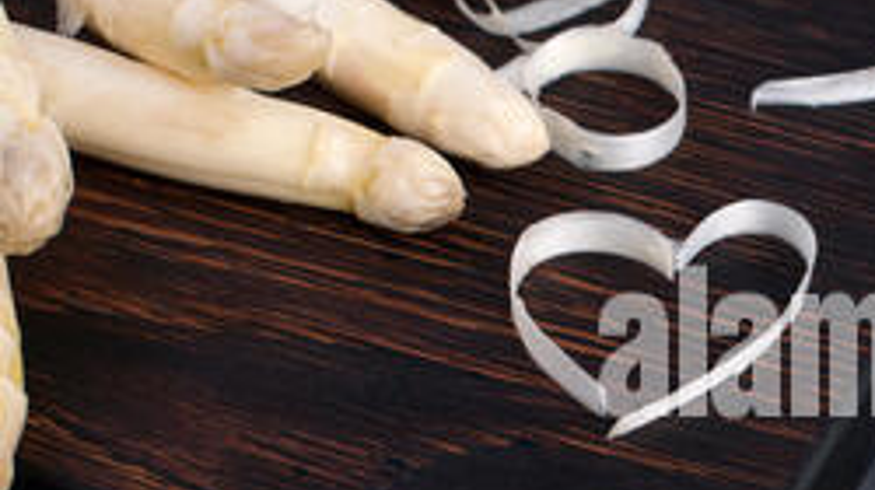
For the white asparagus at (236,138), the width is 0.020 m.
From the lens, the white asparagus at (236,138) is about 0.623 m away.
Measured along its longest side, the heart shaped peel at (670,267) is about 0.062 m.
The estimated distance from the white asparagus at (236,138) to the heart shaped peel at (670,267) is 0.090 m.
